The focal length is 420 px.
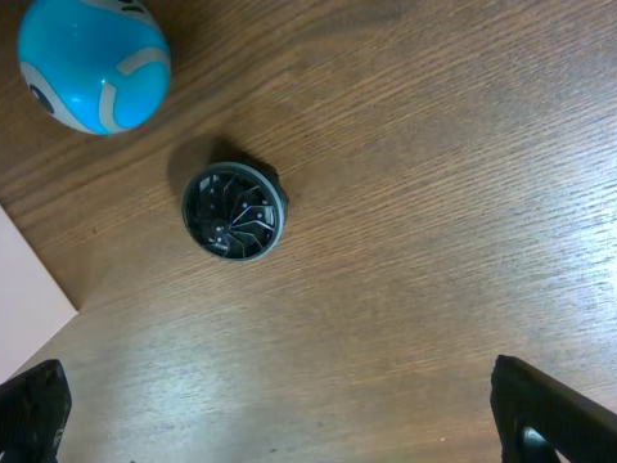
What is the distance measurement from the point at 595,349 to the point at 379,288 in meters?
0.11

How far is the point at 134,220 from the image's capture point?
238 mm

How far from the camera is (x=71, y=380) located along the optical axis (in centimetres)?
31.0

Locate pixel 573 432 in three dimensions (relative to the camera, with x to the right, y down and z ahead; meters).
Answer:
(0.041, 0.031, 0.069)

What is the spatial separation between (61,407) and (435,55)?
0.18 meters

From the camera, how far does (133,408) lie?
1.024 ft

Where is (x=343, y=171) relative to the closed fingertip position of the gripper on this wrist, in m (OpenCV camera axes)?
(0.026, -0.064, 0.113)

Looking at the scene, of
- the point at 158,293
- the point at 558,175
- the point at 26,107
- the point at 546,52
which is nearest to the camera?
the point at 546,52

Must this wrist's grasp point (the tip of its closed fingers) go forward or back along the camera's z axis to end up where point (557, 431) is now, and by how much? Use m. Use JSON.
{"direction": "back", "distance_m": 0.023}

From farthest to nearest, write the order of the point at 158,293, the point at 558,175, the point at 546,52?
the point at 158,293 → the point at 558,175 → the point at 546,52

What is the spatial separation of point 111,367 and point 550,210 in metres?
0.29

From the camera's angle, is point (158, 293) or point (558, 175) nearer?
point (558, 175)

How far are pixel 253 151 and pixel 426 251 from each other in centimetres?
10.2

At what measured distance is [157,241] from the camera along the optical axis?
0.24 metres

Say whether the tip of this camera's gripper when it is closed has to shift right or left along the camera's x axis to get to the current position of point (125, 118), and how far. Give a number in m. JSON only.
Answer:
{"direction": "left", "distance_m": 0.067}

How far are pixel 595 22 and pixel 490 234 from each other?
94 millimetres

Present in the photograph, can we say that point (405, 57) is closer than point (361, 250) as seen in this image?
Yes

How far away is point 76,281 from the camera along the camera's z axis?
26.5 centimetres

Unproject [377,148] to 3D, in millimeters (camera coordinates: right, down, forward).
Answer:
(32, -39, 201)

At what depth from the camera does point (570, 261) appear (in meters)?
0.21

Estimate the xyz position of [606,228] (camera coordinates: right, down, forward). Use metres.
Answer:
(0.135, -0.001, 0.202)

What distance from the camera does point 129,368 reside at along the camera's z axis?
29.3 cm

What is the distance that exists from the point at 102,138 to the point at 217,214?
0.08 m

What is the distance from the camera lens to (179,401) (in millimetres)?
300

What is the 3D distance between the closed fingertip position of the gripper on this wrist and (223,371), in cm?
20.0

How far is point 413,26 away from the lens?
6.98 inches
